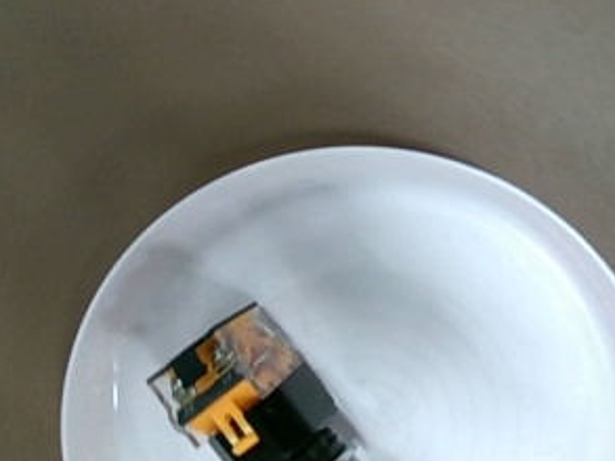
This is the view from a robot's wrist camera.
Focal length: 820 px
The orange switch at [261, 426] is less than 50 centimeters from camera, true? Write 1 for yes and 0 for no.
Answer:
1
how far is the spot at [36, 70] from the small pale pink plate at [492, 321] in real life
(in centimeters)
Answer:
Roughly 16.2 centimeters
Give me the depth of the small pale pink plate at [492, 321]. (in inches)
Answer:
Roughly 9.9 inches
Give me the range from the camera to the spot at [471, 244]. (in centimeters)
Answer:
Roughly 24.6 centimeters
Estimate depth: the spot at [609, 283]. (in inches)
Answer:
Roughly 9.3 inches
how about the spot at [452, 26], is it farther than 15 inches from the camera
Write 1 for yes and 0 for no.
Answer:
0
